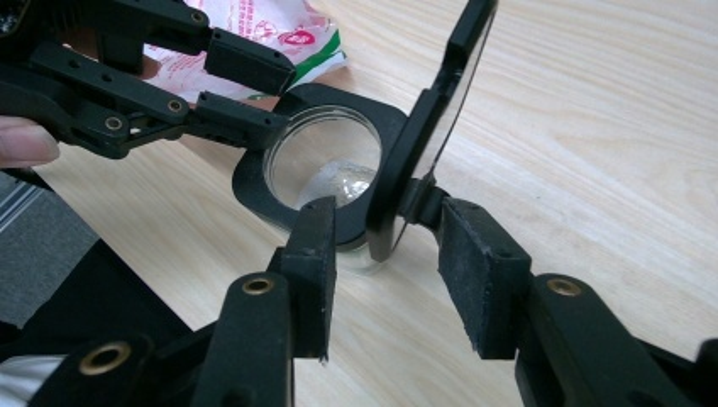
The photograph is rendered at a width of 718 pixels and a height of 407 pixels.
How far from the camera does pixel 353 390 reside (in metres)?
0.211

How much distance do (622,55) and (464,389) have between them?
24.9 cm

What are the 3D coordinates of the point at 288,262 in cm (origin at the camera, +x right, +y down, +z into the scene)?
(-1.4, 1.2, 7.4)

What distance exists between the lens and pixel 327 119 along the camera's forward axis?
18.1 cm

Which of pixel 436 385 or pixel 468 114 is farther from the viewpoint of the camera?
pixel 468 114

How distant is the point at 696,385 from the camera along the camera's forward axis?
0.057 metres

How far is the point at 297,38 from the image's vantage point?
26.3 cm

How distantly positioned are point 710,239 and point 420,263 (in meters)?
0.163

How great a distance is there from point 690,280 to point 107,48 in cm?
32.3

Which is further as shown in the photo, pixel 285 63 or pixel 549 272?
pixel 549 272

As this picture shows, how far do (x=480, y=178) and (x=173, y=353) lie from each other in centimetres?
21.5

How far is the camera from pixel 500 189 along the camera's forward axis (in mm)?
238

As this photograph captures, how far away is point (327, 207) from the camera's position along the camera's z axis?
101 mm

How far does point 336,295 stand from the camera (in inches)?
9.11

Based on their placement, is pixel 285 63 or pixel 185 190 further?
pixel 185 190

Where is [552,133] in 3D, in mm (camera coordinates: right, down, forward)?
(130, -47, 245)

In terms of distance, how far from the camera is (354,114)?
17.9cm
